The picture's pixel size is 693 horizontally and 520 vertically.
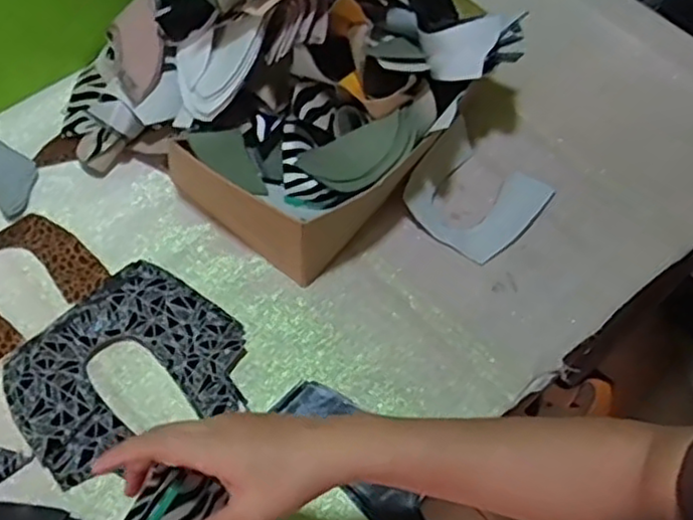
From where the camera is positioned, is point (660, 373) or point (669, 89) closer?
point (669, 89)

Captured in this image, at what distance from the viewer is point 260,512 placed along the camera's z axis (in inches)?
15.71

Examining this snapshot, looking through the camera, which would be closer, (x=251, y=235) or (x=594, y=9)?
(x=251, y=235)

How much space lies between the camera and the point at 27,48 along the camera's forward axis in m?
0.761

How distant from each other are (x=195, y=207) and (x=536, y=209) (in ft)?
1.154

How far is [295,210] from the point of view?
0.671 m

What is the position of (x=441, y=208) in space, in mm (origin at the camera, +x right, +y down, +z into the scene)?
(97, -53, 733)

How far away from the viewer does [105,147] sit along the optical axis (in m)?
0.716

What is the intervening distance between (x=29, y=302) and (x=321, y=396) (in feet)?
0.963

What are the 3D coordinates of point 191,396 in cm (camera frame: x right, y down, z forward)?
(-13.6, 12.0, 61.3)

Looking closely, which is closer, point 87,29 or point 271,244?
point 271,244

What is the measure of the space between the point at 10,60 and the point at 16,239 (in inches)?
8.25

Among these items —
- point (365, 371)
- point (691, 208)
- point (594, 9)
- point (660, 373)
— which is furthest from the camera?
point (660, 373)

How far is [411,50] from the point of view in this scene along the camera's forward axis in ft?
2.183

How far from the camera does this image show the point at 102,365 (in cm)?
63.5

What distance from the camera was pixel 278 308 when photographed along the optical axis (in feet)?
2.216

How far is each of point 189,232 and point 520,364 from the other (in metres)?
0.345

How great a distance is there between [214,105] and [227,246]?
14.1 centimetres

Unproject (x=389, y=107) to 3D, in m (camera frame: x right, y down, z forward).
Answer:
(0.039, -0.140, 0.651)

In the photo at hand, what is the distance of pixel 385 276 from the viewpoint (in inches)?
27.31

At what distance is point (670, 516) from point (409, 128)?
1.293 ft

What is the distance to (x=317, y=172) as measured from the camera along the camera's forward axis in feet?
2.221

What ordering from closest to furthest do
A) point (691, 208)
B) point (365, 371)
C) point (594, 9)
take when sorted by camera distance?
1. point (365, 371)
2. point (691, 208)
3. point (594, 9)
